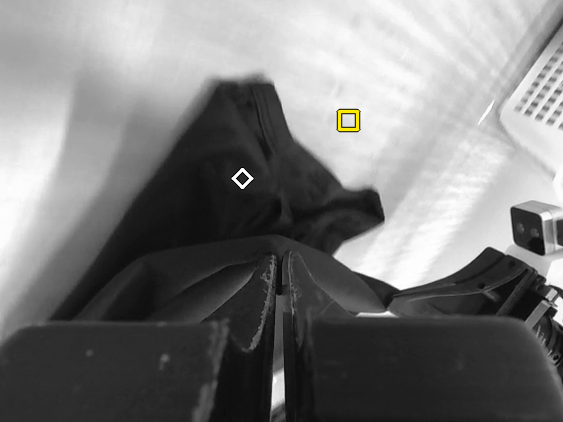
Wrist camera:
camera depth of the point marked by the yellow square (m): 0.27
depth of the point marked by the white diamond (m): 0.22
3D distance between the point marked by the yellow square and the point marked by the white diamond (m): 0.10
